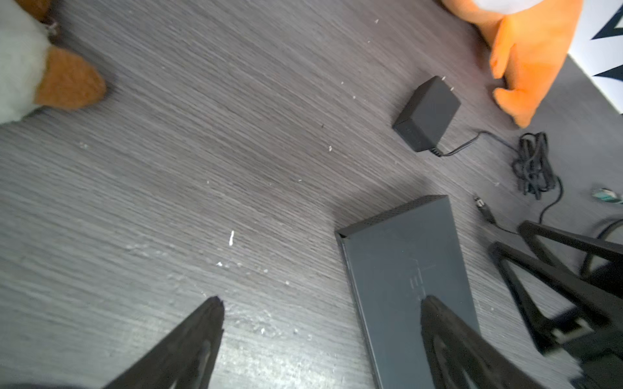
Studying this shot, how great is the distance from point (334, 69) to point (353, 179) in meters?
0.090

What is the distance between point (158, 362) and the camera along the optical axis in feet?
0.197

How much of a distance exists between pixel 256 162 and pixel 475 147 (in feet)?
0.743

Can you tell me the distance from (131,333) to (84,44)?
0.171m

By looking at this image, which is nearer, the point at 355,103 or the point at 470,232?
the point at 355,103

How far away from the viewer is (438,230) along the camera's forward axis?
0.601 ft

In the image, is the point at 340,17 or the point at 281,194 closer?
the point at 281,194

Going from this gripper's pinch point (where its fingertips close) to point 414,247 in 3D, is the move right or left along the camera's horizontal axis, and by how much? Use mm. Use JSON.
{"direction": "right", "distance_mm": 78}

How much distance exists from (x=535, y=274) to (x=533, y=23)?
0.206 metres

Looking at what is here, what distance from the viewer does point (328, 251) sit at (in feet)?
0.586

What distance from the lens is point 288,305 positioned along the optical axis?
0.547 feet

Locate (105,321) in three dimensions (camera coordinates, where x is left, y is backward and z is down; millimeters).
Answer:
(130, -133, 77)

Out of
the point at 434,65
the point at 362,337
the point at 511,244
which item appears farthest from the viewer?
the point at 511,244

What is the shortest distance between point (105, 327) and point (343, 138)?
19.9 centimetres

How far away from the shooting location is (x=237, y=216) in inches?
6.22

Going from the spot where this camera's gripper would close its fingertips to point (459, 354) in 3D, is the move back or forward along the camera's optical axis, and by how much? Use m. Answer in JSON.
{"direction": "back", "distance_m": 0.025}

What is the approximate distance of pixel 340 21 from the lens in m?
0.191

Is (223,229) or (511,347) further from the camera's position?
(511,347)

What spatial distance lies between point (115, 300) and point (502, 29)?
0.361 metres

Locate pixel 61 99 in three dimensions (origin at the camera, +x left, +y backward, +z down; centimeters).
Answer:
(14.2, -12.0, -4.5)

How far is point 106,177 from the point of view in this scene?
13.6cm

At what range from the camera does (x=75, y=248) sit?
0.130 metres

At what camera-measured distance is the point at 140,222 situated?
14.0 centimetres

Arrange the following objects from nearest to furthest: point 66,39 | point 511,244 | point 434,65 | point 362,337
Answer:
point 66,39
point 362,337
point 434,65
point 511,244

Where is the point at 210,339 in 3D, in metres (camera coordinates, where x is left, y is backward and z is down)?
(0.043, -0.086, 0.057)

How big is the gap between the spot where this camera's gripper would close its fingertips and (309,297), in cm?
8.5

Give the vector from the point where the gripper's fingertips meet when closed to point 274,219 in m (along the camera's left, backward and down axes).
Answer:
(0.033, -0.072, -0.027)
